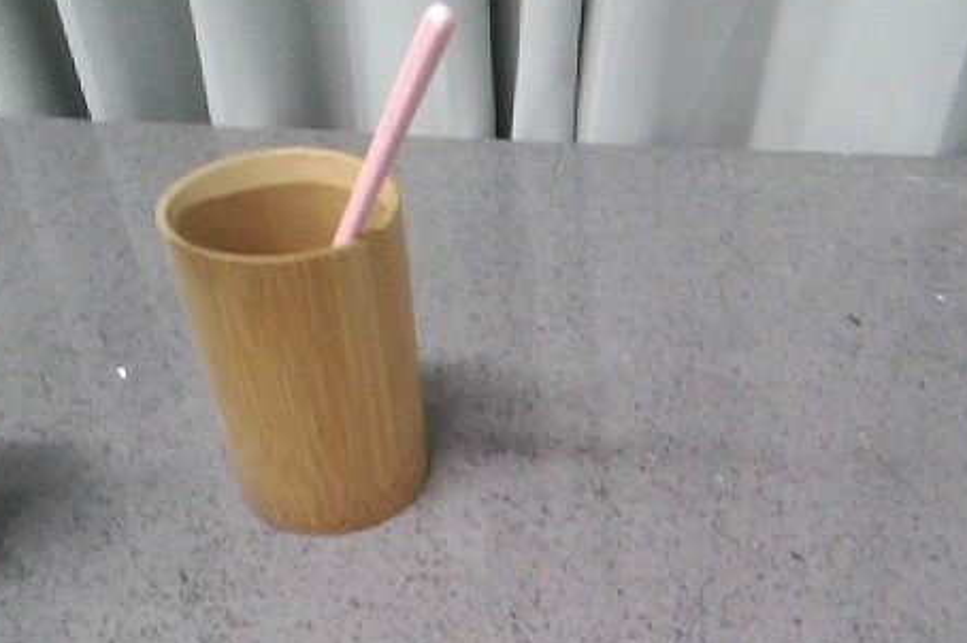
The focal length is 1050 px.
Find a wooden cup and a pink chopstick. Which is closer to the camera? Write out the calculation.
Wooden cup: pixel (301, 322), depth ≈ 35.2 cm
Pink chopstick: pixel (439, 24), depth ≈ 27.8 cm
Depths: 27.8 < 35.2
Closer to the camera: pink chopstick
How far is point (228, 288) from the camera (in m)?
0.343
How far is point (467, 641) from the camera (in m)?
0.386
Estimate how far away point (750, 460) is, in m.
0.464
